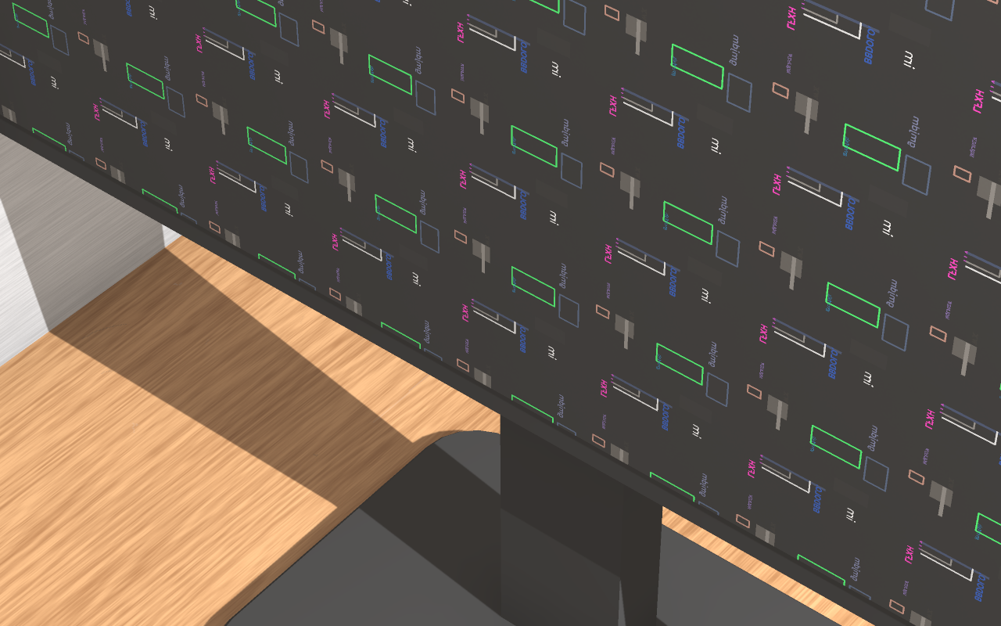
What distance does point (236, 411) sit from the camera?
1.099m

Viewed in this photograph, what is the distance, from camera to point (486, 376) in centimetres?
90.2

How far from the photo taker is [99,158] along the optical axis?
0.988 m

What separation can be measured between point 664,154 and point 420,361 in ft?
0.580

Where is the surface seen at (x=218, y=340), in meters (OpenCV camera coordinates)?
(-0.123, 0.012, 1.131)

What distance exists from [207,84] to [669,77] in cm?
21.8

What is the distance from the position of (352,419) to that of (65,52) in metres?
0.218

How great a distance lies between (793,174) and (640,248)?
0.252 feet

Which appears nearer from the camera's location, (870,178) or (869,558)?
(870,178)

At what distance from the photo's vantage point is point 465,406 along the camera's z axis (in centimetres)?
110.1

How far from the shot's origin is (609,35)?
0.766 m

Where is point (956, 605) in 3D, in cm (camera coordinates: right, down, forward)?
(14.1, 9.1, 80.6)

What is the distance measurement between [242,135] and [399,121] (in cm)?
8.6

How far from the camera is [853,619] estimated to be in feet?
3.325

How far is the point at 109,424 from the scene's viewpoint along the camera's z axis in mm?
1094

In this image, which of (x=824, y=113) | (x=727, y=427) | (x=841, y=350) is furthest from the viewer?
(x=727, y=427)

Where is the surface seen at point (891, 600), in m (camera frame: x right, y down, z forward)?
(0.124, 0.091, 0.826)

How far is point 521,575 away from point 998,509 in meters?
0.253

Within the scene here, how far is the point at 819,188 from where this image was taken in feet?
2.440

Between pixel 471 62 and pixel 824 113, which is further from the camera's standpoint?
pixel 471 62

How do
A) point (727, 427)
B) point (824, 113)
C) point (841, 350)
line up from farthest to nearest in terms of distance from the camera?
point (727, 427), point (841, 350), point (824, 113)

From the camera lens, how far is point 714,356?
0.816 m

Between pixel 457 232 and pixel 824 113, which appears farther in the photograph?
pixel 457 232
